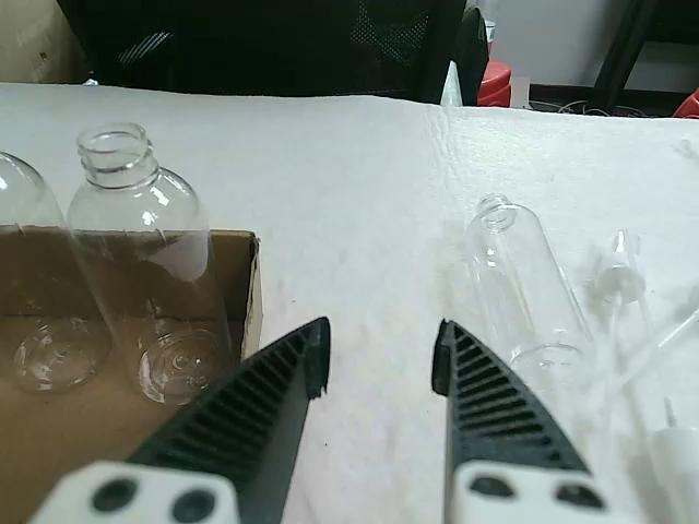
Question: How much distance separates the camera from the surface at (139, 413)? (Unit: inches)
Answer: 8.1 in.

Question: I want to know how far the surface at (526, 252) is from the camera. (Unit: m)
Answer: 0.296 m.

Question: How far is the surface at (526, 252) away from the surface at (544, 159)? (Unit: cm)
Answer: 11.5 cm.

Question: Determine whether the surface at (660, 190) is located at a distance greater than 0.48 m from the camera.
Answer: No.

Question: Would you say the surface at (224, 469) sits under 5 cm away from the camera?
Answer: No.

